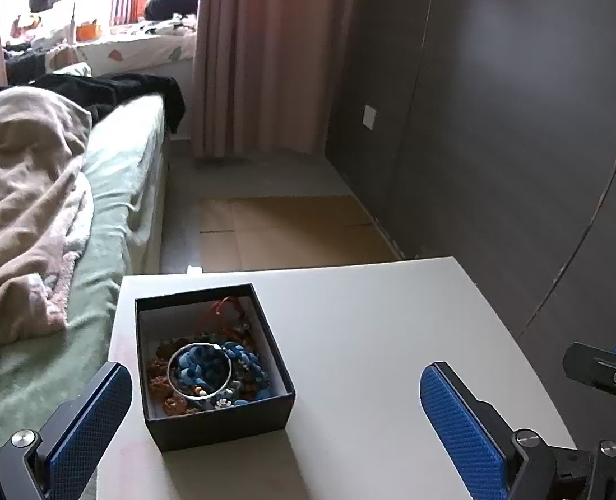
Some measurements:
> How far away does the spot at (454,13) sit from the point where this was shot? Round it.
It's roughly 77 cm from the lens.
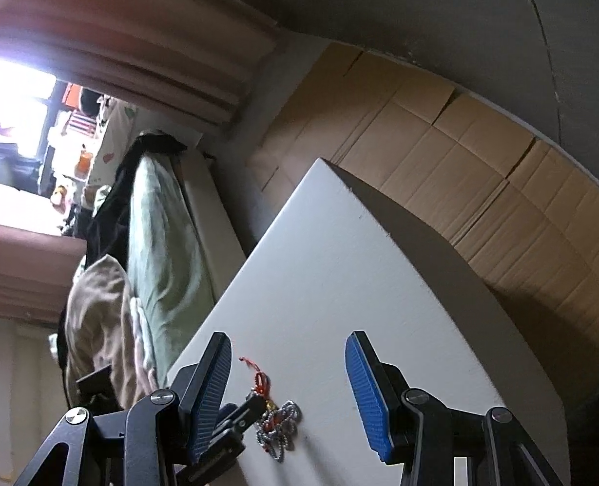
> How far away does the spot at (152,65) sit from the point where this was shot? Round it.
It's roughly 108 cm from the lens.
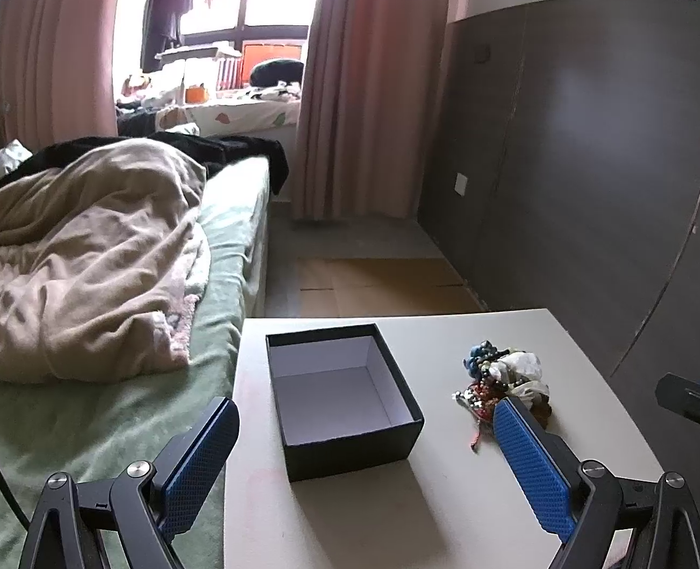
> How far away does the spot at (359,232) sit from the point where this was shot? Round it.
It's roughly 166 cm from the lens.
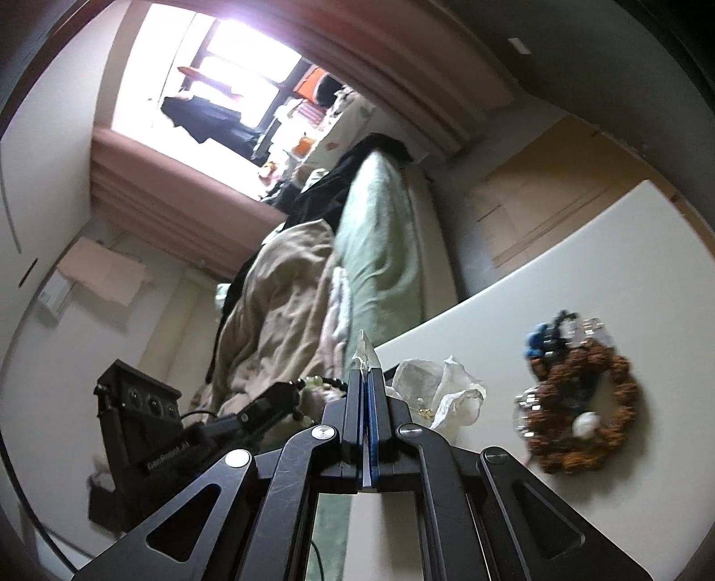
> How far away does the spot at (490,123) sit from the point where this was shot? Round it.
It's roughly 113 cm from the lens.
